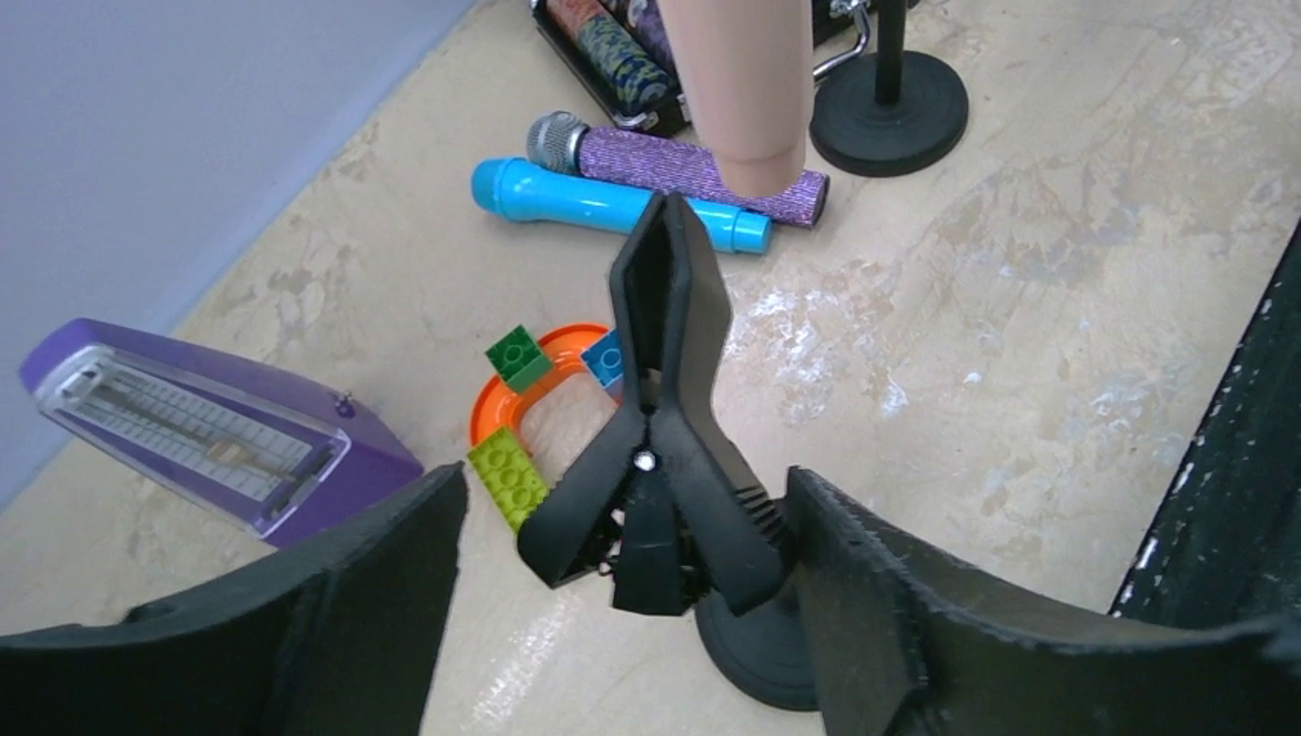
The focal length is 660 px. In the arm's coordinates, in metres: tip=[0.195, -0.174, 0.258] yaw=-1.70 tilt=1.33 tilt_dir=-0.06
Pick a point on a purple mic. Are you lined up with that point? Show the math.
Purple mic: at (608, 154)
Spot straight below the gripper: (625, 481)
Error right in the picture: about -0.087 m
Error up in the picture: about 0.320 m
Picture right, in the arm's axes = (cos(yaw), sin(yaw)) = (cos(-1.70), sin(-1.70)) = (-0.129, -0.992)
Picture up, in the arm's axes = (-sin(yaw), cos(yaw)) = (0.992, -0.129)
Move = error right * picture right + error up * picture up = -0.087 * (-0.129, -0.992) + 0.320 * (0.992, -0.129) = (0.329, 0.045) m
Goal = tip + move = (0.195, -0.174) + (0.329, 0.045) = (0.524, -0.129) m
Length of the move = sqrt(0.329^2 + 0.045^2) = 0.332 m
Lined up (within 0.02 m)? 0.332 >= 0.02, so no
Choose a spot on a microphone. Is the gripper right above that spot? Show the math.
Microphone: at (522, 192)
Spot straight below the gripper: (625, 481)
Error right in the picture: about -0.154 m
Error up in the picture: about 0.301 m
Picture right, in the arm's axes = (cos(yaw), sin(yaw)) = (cos(-1.70), sin(-1.70)) = (-0.129, -0.992)
Picture up, in the arm's axes = (-sin(yaw), cos(yaw)) = (0.992, -0.129)
Move = error right * picture right + error up * picture up = -0.154 * (-0.129, -0.992) + 0.301 * (0.992, -0.129) = (0.318, 0.114) m
Goal = tip + move = (0.195, -0.174) + (0.318, 0.114) = (0.513, -0.060) m
Length of the move = sqrt(0.318^2 + 0.114^2) = 0.338 m
Lined up (within 0.02 m)? 0.338 >= 0.02, so no
